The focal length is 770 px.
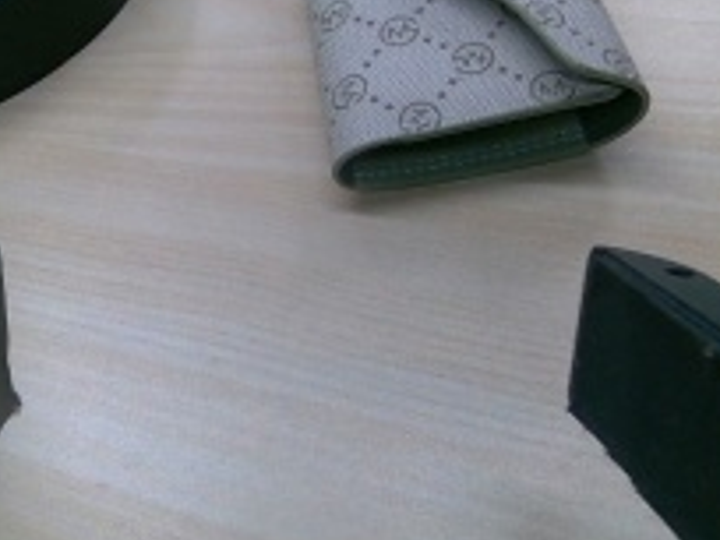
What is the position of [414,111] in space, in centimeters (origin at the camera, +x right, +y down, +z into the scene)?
(1.1, -3.4, 16.6)

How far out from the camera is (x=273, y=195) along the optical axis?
7.15 inches

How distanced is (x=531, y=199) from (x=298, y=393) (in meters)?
0.07

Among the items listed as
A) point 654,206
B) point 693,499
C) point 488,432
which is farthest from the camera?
point 654,206

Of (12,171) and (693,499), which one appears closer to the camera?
(693,499)

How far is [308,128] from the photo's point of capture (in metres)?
0.19

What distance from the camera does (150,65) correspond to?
8.16 inches

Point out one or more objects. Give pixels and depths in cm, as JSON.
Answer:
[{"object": "grey patterned key pouch", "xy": [453, 12], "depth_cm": 17.5}]

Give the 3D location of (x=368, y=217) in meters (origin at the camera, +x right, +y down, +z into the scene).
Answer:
(0.001, -0.012, 0.177)

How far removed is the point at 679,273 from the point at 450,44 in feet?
0.30

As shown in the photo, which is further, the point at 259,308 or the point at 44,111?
the point at 44,111

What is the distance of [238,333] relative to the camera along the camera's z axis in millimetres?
164

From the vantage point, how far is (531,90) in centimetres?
16.5

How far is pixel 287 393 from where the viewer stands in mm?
157

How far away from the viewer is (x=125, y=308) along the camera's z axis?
0.555 ft

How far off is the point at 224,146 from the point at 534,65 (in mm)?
75

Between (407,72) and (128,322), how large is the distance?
0.08 meters

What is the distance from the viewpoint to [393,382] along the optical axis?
156 mm
